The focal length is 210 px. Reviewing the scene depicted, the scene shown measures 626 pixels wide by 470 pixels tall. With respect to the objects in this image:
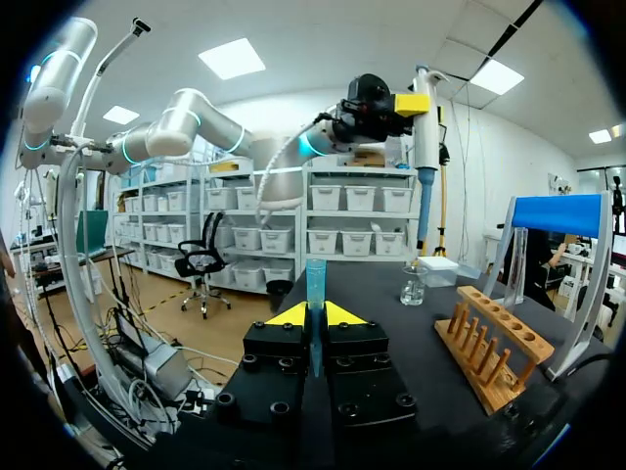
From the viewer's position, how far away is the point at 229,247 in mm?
2128

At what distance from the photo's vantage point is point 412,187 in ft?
6.856

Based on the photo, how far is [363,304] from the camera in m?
0.463

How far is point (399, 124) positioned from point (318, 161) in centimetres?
173.4

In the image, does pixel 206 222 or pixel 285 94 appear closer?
pixel 206 222

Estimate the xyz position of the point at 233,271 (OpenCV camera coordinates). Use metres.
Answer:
(-0.920, 0.470, 2.111)

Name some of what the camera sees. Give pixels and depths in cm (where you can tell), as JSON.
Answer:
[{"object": "blue top bar", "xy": [558, 215]}, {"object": "small glass beaker", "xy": [413, 288]}, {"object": "white box", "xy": [436, 269], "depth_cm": 51.8}, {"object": "clear test tube", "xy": [518, 259]}, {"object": "pipette", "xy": [425, 127], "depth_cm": 18.1}]

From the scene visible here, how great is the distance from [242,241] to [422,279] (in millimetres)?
1920

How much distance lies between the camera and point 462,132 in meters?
2.106

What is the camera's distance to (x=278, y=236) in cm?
193.5

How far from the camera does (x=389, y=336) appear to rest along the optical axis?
0.319 metres

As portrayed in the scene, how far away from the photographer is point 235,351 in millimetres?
1192

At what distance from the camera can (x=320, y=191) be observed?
6.242ft

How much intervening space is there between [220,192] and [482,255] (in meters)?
3.405

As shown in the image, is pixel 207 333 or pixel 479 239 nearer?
pixel 207 333

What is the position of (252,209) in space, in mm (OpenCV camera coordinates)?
(-653, -203, 2032)

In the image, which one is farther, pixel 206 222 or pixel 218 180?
pixel 218 180

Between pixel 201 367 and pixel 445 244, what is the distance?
2790mm
